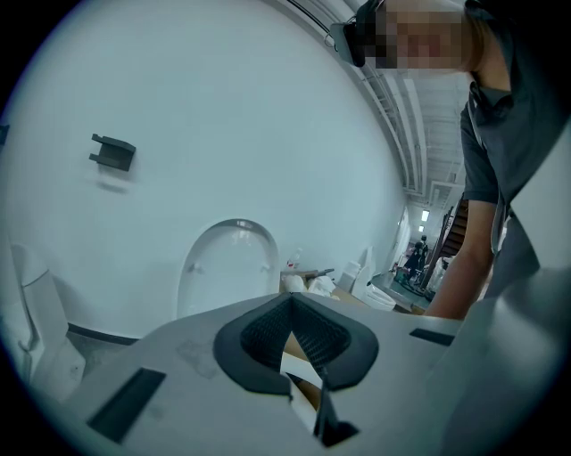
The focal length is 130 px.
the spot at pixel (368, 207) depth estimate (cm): 142.4
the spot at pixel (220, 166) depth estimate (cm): 52.4
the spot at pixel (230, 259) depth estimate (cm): 41.8
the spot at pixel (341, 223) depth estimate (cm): 114.7
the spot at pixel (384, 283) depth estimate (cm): 258.6
